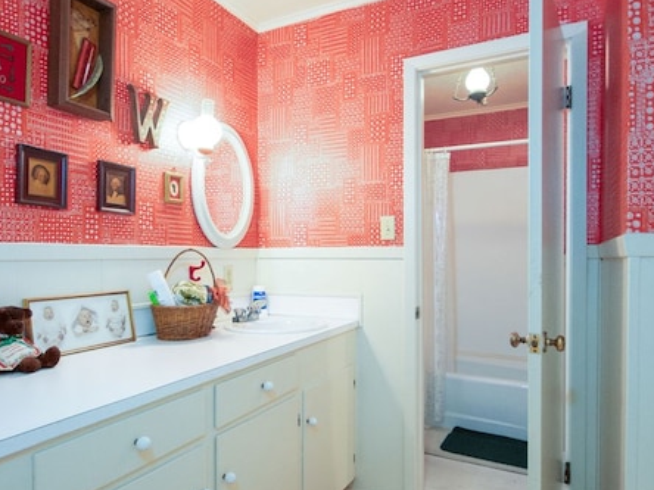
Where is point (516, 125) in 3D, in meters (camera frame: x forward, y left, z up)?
(3.68, -1.37, 0.87)

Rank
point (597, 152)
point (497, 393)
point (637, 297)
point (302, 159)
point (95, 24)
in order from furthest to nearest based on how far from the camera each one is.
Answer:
point (497, 393)
point (302, 159)
point (597, 152)
point (95, 24)
point (637, 297)

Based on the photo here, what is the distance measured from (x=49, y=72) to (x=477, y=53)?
1697mm

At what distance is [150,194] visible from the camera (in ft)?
6.10

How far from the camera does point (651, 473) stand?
1266 mm

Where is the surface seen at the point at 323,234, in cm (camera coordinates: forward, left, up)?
(239, 2, 5)

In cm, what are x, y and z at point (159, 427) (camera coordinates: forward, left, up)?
(106, 40, -43)

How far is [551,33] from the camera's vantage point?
1.60 meters

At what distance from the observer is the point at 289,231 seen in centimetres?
247

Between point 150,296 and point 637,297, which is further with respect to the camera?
point 150,296

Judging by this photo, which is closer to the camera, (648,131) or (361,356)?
(648,131)

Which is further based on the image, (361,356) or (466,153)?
(466,153)

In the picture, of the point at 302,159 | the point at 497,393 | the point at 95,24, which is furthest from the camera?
the point at 497,393

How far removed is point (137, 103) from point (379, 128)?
1100mm

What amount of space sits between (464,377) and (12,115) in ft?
9.74

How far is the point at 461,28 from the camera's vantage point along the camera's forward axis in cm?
220

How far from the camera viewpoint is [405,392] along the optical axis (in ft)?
7.22

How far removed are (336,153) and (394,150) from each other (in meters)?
0.29

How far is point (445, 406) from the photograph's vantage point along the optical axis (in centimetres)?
325

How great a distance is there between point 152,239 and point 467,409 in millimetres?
2412

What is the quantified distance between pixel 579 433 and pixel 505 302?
158 cm

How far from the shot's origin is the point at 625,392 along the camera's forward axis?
4.34 feet

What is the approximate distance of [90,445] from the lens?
887mm
